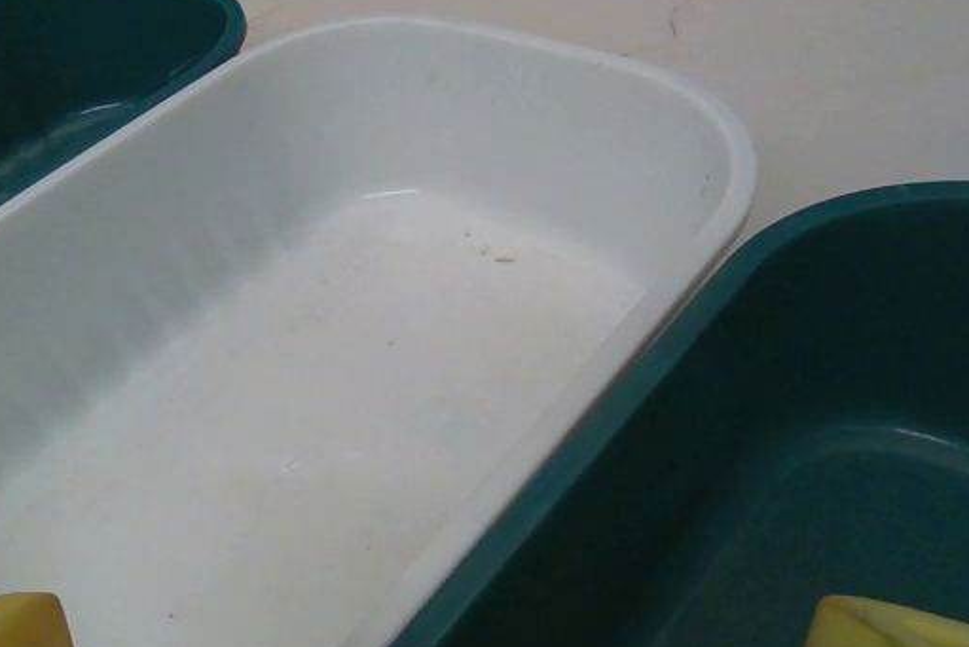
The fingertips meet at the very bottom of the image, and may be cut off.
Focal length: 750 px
[request] how far is the white tray seen at (300, 389) in front of gripper along the direction its pointing
In cm, please.
[reply] 12.6 cm
[request] Side offset from my fingertips to the white tray seen at (300, 389) (cm)?
[reply] Left by 4.0 cm
